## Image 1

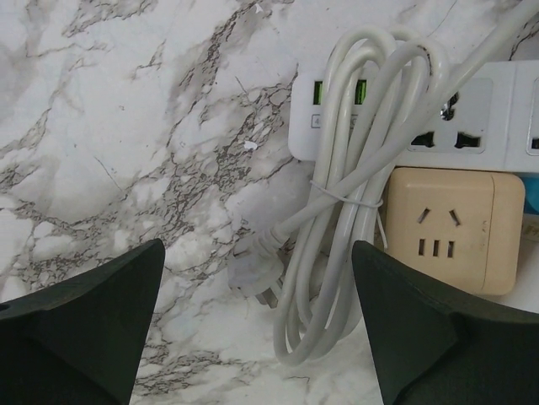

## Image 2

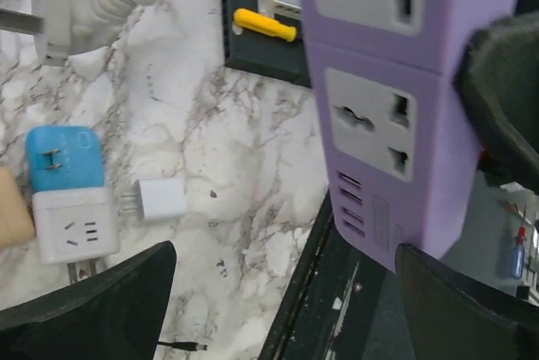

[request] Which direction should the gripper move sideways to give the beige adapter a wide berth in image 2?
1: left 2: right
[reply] 2: right
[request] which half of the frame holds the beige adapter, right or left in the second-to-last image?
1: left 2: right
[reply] 2: right
